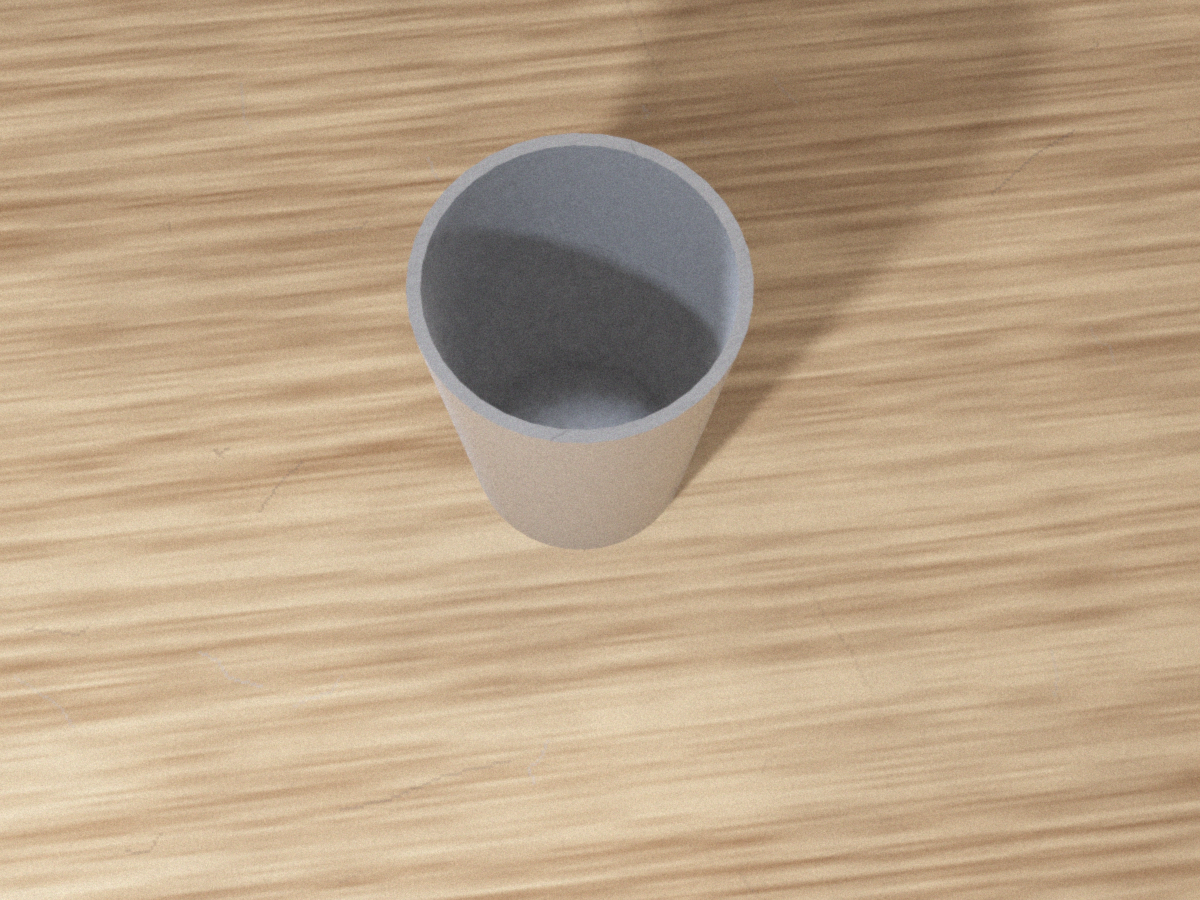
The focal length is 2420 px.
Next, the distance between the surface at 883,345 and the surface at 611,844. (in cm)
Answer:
14.3 cm
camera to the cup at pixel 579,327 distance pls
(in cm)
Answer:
58.0 cm
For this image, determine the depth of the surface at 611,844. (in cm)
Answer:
55.0 cm
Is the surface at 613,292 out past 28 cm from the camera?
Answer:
yes
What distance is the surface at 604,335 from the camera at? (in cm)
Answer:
58.2 cm
